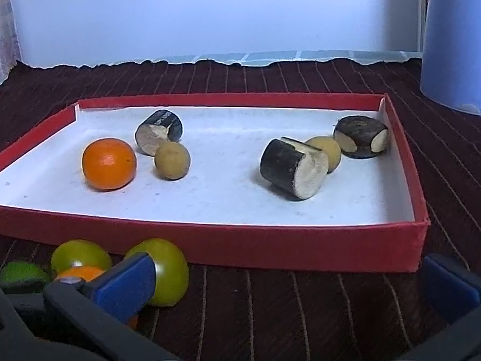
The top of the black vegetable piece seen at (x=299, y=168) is 3.5 cm above the tabletop.
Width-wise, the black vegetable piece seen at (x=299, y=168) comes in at 4.4 cm.
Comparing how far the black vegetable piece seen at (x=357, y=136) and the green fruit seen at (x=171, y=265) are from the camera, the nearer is the green fruit.
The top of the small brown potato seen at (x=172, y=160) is 2.6 cm above the tabletop.
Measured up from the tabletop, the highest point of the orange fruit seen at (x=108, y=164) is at 3.4 cm.
